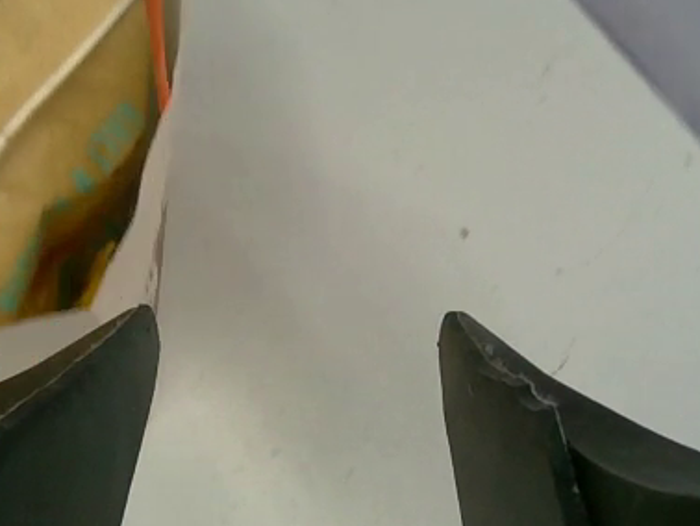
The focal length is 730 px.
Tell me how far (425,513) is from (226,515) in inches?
4.75

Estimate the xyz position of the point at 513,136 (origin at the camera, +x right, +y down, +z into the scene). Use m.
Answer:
(0.122, -0.095, 0.545)

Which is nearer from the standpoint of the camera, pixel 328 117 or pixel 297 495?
pixel 297 495

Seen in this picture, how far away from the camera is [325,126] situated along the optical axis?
51.0 centimetres

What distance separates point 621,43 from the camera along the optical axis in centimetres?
60.1

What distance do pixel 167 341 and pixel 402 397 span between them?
0.152 m

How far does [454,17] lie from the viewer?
0.564m

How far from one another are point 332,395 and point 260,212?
12.9 cm

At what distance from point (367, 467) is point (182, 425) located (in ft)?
0.379

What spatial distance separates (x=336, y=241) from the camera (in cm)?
48.6

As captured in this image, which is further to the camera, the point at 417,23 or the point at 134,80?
the point at 417,23

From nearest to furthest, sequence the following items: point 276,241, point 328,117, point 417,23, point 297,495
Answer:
point 297,495 → point 276,241 → point 328,117 → point 417,23

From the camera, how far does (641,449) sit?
83 mm

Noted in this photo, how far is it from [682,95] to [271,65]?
0.332 meters

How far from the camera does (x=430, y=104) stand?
53.5cm

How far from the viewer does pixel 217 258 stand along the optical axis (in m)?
0.465

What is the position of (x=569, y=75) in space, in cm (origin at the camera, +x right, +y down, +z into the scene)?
(17.3, -14.9, 57.4)

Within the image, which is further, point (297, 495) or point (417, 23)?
point (417, 23)

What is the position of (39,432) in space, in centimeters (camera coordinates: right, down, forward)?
(-3.8, 2.1, 8.8)

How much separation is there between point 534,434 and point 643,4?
1.846 ft

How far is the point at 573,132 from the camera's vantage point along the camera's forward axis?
55.8 centimetres

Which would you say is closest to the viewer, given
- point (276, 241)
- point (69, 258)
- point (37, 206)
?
point (37, 206)

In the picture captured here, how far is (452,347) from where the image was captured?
146 millimetres
